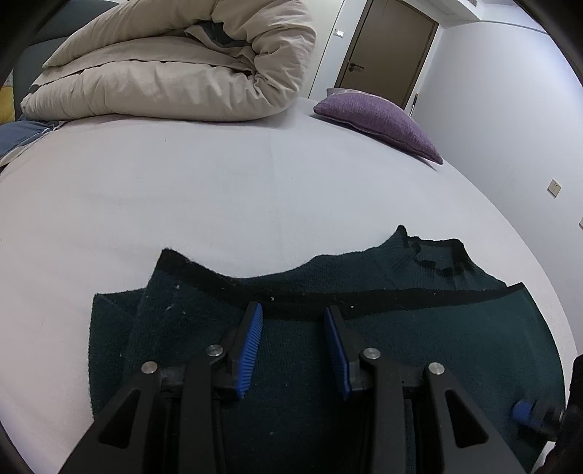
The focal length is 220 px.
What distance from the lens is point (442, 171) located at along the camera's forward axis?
0.585 m

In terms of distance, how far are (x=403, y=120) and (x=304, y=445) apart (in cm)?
73.0

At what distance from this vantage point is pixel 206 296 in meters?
0.103

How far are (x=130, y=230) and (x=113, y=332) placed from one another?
7.9 centimetres

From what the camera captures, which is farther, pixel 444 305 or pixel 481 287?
pixel 481 287

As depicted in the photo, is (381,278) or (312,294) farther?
(381,278)

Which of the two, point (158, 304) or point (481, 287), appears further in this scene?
point (481, 287)

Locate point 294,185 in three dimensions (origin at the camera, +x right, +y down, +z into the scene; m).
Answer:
(0.004, -0.068, 0.221)

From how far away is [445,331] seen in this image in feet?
0.402

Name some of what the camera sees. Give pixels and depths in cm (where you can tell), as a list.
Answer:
- rolled beige duvet [175, 69]
- dark green knit sweater [419, 339]: 11.5 cm
- pale bed sheet [182, 204]: 15.9 cm
- purple cushion [379, 120]: 52.0 cm
- door [390, 51]

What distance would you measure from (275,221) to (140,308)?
0.383ft

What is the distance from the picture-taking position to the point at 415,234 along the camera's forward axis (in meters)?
0.222

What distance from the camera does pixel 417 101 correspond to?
1.903m

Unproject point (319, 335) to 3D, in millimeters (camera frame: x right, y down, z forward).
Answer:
(14, 42, 108)

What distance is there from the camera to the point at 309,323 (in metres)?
0.112

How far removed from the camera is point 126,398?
45mm

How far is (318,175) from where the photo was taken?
254 mm

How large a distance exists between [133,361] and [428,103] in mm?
2873
